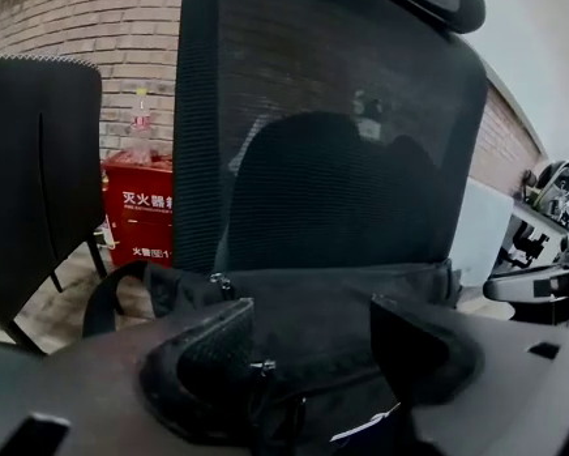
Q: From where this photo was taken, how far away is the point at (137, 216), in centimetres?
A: 64.8 cm
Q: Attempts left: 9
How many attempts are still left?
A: 9 attempts
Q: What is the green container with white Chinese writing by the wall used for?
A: The container is actually red, and its white lettering marks it as a fire extinguisher box.
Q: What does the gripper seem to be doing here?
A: It seems to be reaching toward a black zippered bag on the chair, perhaps to open it or handle something in it.
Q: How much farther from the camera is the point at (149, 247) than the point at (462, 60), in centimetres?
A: 53.8 cm
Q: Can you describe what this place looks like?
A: A black mesh-backed office chair fills the middle of the view, with a black bag resting on its seat and dark gripper jaws in front. Behind it are a brick wall, another black chair on the left and a red box with a plastic bottle on top. On the right, some dark equipment sits on a pale surface.
